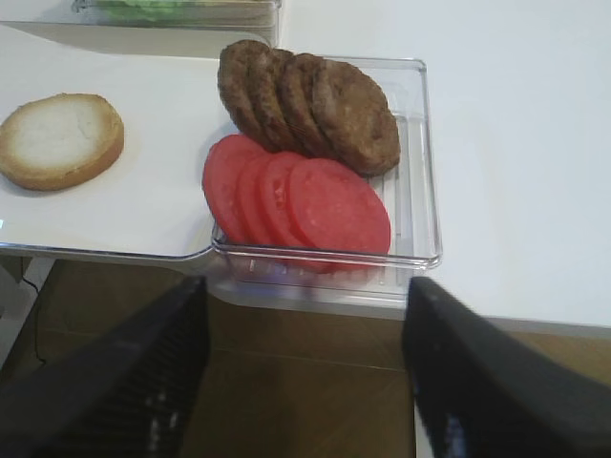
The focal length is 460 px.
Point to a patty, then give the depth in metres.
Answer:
(306,111), 0.321 metres

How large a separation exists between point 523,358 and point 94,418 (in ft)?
0.218

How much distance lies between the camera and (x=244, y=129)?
1.047 ft

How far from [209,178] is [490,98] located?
0.282 m

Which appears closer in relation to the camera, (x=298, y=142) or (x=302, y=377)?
(x=298, y=142)

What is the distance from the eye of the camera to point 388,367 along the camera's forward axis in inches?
45.12

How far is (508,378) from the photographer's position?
7.1 centimetres

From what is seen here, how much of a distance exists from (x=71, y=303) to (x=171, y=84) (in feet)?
3.368

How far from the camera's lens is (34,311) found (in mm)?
1240

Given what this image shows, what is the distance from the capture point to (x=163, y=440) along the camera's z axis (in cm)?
9.1

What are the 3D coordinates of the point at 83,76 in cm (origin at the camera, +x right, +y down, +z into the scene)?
(-21.0, -12.9, 43.9)

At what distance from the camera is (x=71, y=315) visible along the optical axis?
4.047ft

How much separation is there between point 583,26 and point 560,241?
0.987 ft

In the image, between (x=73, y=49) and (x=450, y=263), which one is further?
(x=73, y=49)

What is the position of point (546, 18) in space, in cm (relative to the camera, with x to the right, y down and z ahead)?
(25.8, -21.2, 50.9)

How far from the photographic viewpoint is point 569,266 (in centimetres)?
31.8

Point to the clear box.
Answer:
(418,200)

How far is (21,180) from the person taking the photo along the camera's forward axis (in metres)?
0.345

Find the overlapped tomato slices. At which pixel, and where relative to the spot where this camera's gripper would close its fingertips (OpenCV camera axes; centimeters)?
[298, 202], offset (-0.6, -3.2, 16.3)

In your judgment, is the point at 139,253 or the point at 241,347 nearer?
the point at 139,253
